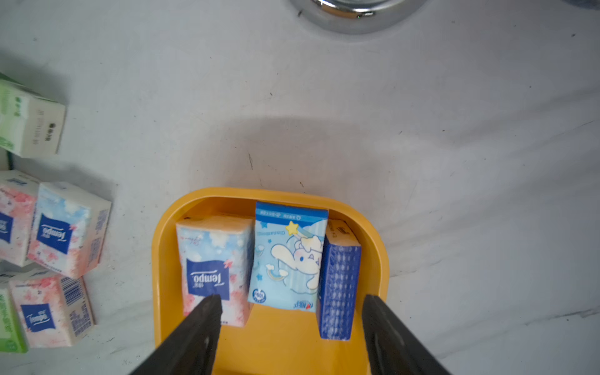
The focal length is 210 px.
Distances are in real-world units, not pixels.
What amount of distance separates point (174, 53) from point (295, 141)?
0.422 feet

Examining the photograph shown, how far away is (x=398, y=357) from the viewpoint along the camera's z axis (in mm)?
68

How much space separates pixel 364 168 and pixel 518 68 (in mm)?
138

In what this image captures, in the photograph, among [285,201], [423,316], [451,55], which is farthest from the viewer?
[423,316]

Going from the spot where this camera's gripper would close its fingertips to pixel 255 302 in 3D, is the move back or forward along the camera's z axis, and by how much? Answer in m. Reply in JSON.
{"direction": "forward", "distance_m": 0.059}

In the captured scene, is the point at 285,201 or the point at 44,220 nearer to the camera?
the point at 285,201

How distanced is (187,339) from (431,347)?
24.8 cm

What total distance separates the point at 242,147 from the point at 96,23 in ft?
0.540

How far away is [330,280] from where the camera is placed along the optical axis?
151 millimetres

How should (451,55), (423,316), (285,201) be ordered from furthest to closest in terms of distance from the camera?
(423,316) > (451,55) > (285,201)

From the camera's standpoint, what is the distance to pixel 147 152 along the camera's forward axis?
201 mm

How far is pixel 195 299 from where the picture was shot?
0.509 feet

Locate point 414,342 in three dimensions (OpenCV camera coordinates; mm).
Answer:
(40, 47, 68)

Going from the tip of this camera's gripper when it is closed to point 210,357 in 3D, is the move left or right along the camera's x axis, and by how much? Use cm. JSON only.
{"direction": "left", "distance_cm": 3.4}

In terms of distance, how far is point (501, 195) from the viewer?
184mm

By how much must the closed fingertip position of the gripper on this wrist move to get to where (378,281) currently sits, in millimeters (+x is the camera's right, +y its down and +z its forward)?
(55, 7, 42)

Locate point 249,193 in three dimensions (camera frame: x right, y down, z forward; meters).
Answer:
(-0.027, 0.004, 0.135)

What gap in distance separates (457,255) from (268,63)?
23.6cm

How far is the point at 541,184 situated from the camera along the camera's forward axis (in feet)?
0.591

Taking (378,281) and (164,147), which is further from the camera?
(164,147)

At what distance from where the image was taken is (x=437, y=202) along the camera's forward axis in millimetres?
189

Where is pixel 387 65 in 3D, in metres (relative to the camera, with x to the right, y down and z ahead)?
(0.079, -0.094, 0.175)

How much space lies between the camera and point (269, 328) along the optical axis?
0.219 meters

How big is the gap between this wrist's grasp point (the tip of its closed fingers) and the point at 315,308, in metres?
0.066

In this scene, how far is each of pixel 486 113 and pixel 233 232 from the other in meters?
0.221

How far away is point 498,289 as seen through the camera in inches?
7.77
